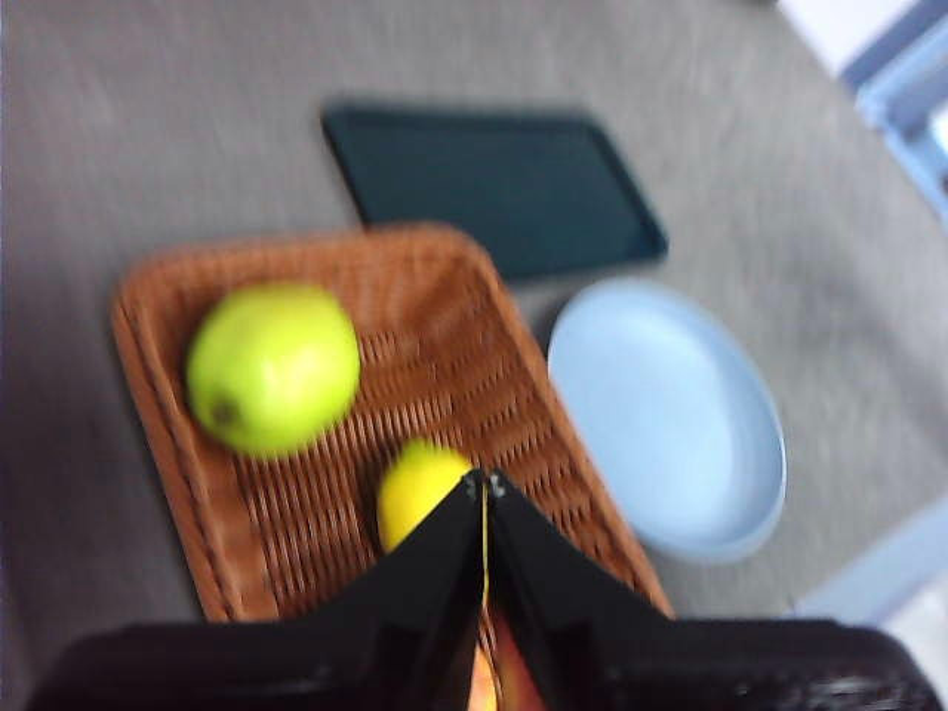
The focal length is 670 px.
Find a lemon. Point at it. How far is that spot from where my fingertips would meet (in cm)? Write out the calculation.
Where the fingertips would meet: pixel (484, 492), depth ≈ 13.3 cm
Lemon: pixel (415, 491), depth ≈ 30.9 cm
Forward = object depth − fingertip depth = 30.9 − 13.3 = 17.6 cm
Right of the fingertips ≈ -3.2 cm
Down from the fingertips ≈ 3.5 cm
Distance = √(forward² + right² + down²) = √(17.6² + (-3.2)² + 3.5²) = 18.2 cm
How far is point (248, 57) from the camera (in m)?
0.47
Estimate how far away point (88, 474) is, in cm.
31.0
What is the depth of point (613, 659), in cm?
5.3
